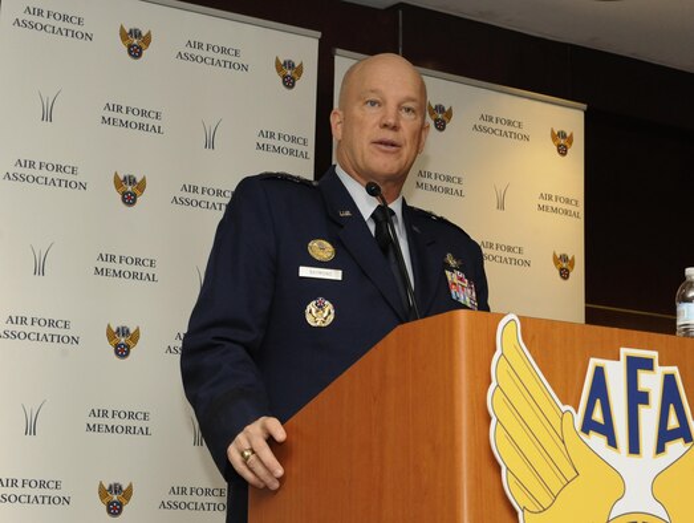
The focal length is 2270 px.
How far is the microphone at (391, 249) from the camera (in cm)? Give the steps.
Edges: (374, 182), (411, 320)
True size across the line of sight ≈ 27.9 cm
Size in the image = sqrt((411 - 374)^2 + (320 - 182)^2) = 143 px
Distance from the camera = focal length * true size / size in the image = 2270 * 27.9 / 143 = 442.9 cm
